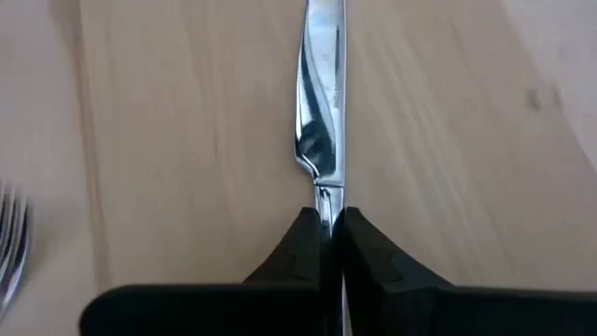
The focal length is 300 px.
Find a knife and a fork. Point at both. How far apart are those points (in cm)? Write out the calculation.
Knife: pixel (322, 52), depth ≈ 11.6 cm
Fork: pixel (15, 208), depth ≈ 10.8 cm
Offset across the image ≈ 12.6 cm
Depth offset = 11.6 − 10.8 = 0.8 cm
Straight-line distance = √(offset across the image² + depth offset²) = √(12.6² + 0.8²) = 12.6 cm
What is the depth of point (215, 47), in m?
0.122
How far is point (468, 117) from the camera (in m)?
0.114
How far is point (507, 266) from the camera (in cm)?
10.2
